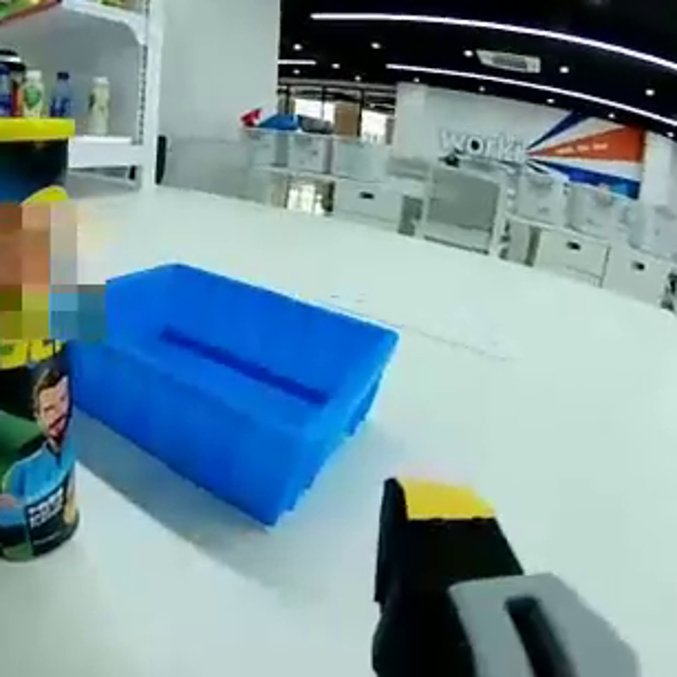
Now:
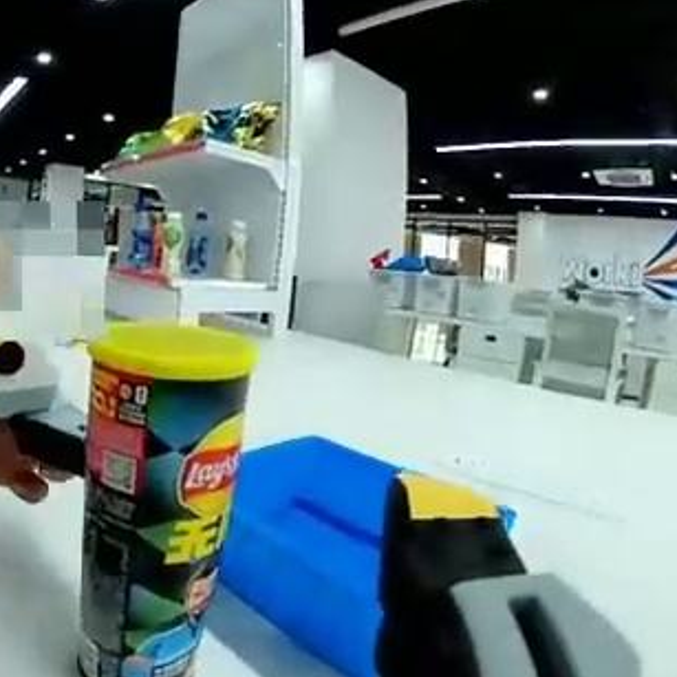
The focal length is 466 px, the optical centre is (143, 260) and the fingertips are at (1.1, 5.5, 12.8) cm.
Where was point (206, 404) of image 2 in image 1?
[16, 172]
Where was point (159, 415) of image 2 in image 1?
out of view
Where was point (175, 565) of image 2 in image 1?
[13, 370]
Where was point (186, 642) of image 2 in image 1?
[53, 473]
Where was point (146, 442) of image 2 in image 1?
out of view
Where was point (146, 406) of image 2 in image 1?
out of view
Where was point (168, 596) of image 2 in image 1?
[16, 412]
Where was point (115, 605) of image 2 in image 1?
out of view
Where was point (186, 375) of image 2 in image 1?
out of view
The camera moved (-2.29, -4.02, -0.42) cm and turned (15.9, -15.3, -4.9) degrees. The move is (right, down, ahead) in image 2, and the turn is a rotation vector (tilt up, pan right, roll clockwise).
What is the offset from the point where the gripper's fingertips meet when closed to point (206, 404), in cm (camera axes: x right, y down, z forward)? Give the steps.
In image 1: (16, 172)
Lens distortion: too large to triangulate
Depth by eye ≈ 15.8 cm
Right of the camera ≈ 2.2 cm
Down from the camera ≈ 5.1 cm
Offset = (right, down, depth) - fingertips = (2.2, 5.1, 15.8) - (1.1, 5.5, 12.8) = (1.1, -0.4, 3.0) cm
Between the fingers? no
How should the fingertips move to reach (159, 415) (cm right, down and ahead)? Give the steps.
In image 1: out of view, so can't triangulate
Depth by eye ≈ 15.7 cm
Right of the camera ≈ 0.6 cm
Down from the camera ≈ 5.5 cm
Offset = (right, down, depth) - fingertips = (0.6, 5.5, 15.7) - (1.1, 5.5, 12.8) = (-0.5, 0.0, 2.9) cm
Between the fingers? no
